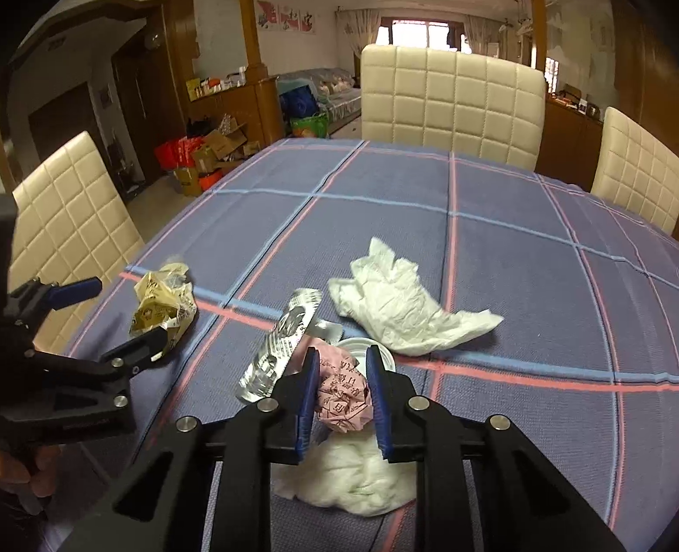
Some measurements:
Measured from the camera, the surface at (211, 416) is 0.13 meters away.
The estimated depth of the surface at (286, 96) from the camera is 2.12 meters.
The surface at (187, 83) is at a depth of 1.68 meters.
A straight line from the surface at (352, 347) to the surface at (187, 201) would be 2.48 meters long.
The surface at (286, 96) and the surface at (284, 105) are 0.09 meters apart.
